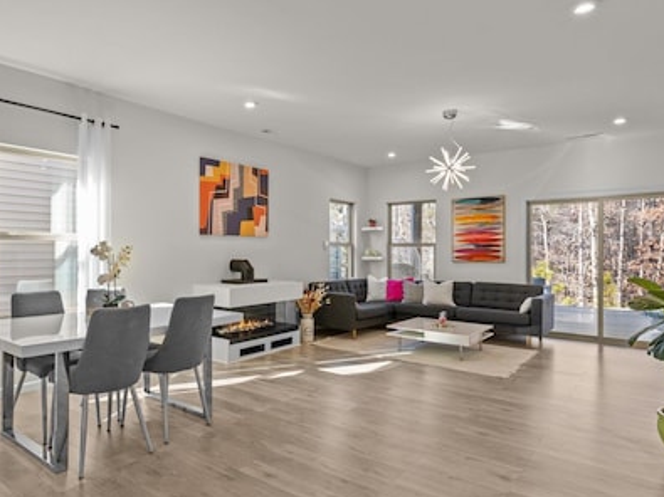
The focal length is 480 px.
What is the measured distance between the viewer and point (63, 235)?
4146 millimetres

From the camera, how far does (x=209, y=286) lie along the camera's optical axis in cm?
539

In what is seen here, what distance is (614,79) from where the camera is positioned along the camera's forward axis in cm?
475

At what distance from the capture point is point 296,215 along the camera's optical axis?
7.27m

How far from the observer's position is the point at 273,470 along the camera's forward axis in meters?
2.69

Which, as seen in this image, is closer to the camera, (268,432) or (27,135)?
(268,432)

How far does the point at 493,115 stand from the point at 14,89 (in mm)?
4916

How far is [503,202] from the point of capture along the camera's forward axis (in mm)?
7813

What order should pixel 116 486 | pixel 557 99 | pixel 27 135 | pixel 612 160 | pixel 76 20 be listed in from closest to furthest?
pixel 116 486 < pixel 76 20 < pixel 27 135 < pixel 557 99 < pixel 612 160

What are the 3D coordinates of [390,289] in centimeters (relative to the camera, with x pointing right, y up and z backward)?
(87, -65, -796)

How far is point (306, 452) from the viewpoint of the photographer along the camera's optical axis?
9.75ft

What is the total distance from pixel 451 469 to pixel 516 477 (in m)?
0.33

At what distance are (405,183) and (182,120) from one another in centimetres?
439

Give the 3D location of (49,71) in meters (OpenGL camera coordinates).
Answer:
(-2.47, 1.56, -3.88)

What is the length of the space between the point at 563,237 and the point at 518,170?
1148mm

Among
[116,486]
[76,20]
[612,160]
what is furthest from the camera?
[612,160]

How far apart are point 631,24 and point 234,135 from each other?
412 centimetres

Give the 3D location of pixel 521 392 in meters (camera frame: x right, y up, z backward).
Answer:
(1.60, -1.25, -4.55)

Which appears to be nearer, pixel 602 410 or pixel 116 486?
pixel 116 486

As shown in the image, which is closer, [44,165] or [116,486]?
[116,486]

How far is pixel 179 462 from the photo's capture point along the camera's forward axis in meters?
2.70

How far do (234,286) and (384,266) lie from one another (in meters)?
3.95

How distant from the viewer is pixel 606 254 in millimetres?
7209
